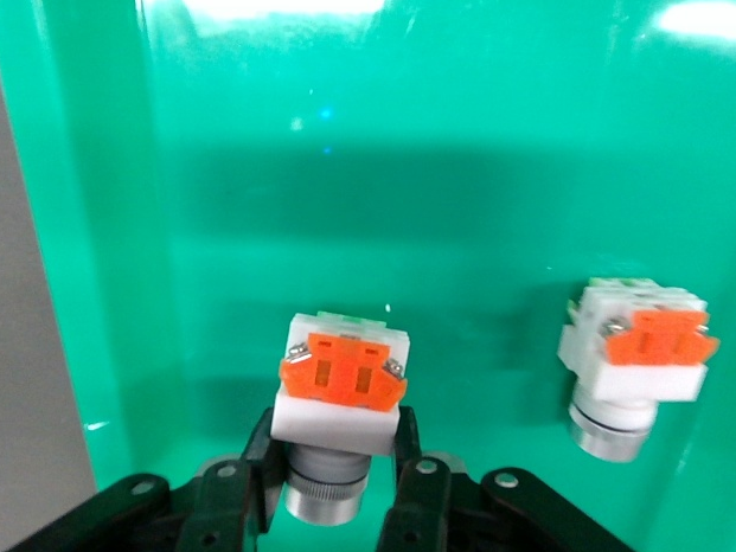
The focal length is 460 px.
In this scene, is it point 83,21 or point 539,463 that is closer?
point 83,21

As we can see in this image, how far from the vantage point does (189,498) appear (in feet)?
0.371

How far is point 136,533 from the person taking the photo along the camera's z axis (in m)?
0.102

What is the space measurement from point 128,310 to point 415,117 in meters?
0.110

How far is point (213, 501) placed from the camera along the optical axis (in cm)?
10.3

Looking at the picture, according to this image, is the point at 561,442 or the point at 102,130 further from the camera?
the point at 561,442

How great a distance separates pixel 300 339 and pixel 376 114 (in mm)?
74

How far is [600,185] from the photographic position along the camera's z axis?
0.157 metres

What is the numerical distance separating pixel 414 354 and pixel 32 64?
14.5 centimetres

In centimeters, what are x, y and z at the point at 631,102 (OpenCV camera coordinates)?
(8.5, -5.6, 14.7)

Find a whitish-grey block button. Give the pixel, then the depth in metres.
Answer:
[339, 389], 0.135 metres

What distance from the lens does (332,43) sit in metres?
0.136

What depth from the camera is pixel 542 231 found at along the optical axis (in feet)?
0.532

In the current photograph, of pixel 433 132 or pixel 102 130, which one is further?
pixel 433 132

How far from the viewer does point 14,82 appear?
11.1 centimetres

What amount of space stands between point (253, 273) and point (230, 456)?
6.2 centimetres

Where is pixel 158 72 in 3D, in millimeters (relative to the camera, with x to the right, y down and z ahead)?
(-62, -60, 136)

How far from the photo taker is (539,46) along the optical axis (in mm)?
140
